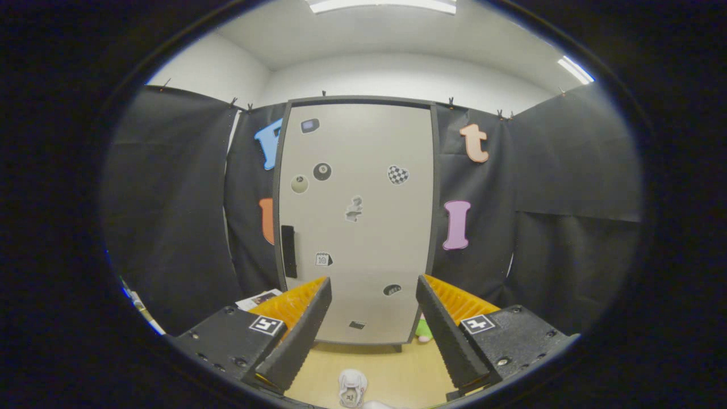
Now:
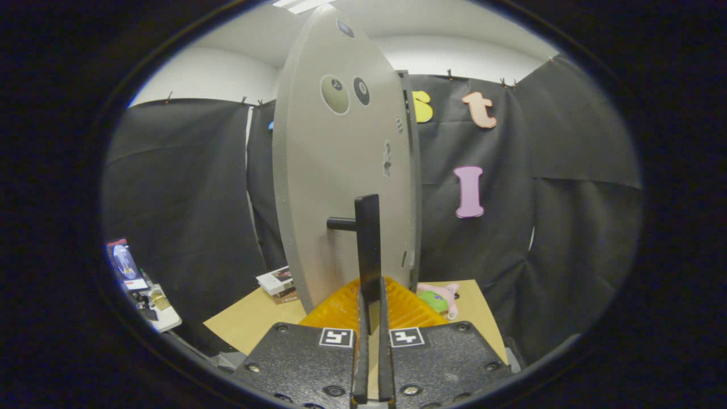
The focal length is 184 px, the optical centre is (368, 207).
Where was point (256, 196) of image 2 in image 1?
[235, 211]
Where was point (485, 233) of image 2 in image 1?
[467, 263]
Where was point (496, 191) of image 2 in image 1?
[480, 224]
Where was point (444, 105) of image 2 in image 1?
[441, 136]
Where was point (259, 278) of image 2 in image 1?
[238, 303]
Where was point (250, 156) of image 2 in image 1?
[230, 166]
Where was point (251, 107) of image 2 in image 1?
[239, 110]
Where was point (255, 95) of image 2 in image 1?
[246, 98]
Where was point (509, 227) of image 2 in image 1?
[488, 257]
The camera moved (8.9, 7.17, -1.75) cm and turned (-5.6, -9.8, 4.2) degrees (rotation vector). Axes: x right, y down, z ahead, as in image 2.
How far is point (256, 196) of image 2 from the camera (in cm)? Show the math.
Match in image 1: (235, 211)
Lens distortion: too large to triangulate
Estimated depth: about 104.5 cm
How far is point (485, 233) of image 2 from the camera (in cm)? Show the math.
Match in image 1: (467, 263)
Lens distortion: too large to triangulate
Estimated depth: about 84.5 cm
